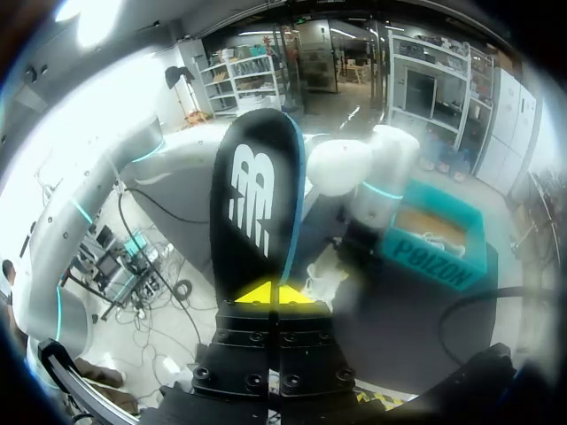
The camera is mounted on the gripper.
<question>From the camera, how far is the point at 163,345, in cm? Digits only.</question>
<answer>105.8</answer>
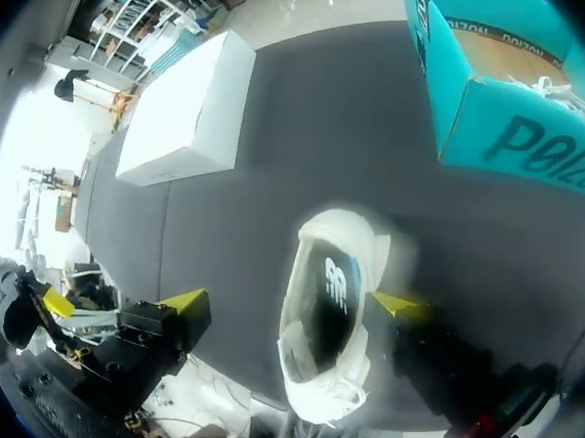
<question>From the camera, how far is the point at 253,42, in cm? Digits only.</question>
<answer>159.3</answer>
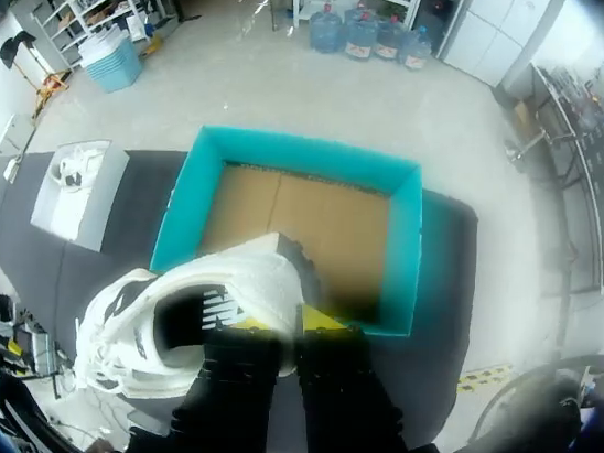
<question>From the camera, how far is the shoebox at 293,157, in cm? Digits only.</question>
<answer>43.1</answer>
